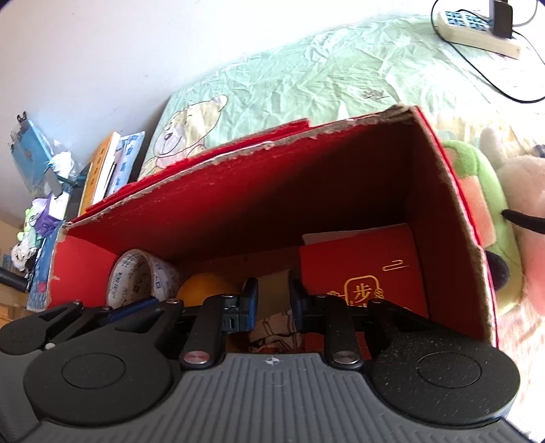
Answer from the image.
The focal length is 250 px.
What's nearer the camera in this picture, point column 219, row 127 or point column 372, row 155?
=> point column 372, row 155
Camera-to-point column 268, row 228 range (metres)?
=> 0.186 m
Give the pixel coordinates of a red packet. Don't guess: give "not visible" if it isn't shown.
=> column 368, row 269
